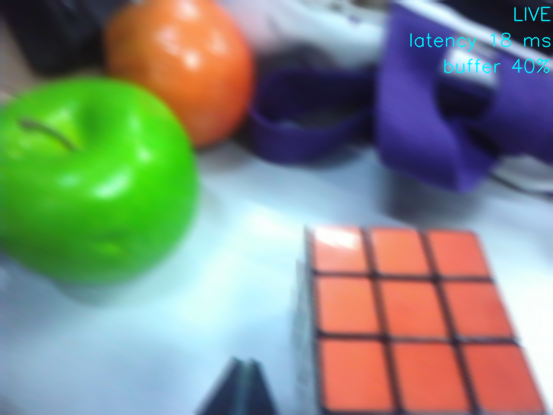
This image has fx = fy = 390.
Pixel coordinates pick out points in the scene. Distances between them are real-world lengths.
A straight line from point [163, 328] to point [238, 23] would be 158 millimeters long.
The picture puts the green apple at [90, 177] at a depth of 137 millimeters.
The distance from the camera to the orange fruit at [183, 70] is 187 millimeters.
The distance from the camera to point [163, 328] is 164 millimeters.
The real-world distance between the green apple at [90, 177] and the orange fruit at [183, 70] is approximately 76 millimeters.
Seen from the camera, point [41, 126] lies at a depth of 140 millimeters.
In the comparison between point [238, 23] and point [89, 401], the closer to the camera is point [89, 401].
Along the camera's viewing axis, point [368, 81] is 213 millimeters out.
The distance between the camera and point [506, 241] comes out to 201 millimeters.
